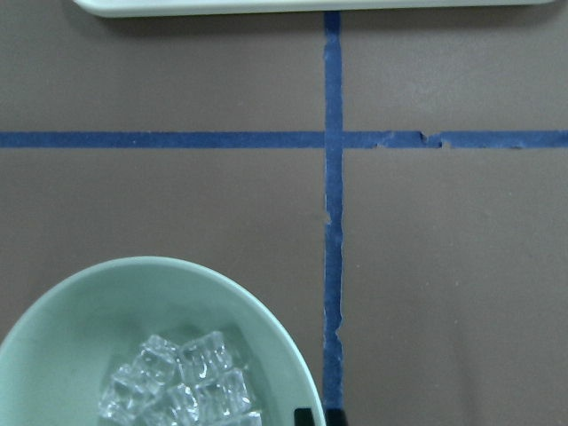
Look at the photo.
Operator: distance camera the point at (276, 41)
[A] 243 mm
[B] 399 mm
Robot: A
Operator: What's the range from the camera to the point at (28, 157)?
[A] 240 mm
[B] 120 mm
Robot: A
Operator: Under 330 mm from the camera, the point at (34, 343)?
[A] No
[B] Yes
Robot: B
Operator: If you stretched a string from the point at (387, 311) straight to the point at (28, 157), how long would it be?
[A] 130 mm
[B] 221 mm
Robot: B
Operator: Can you tell if the point at (451, 114) is more than 100 mm away from the camera?
[A] Yes
[B] No
Robot: A
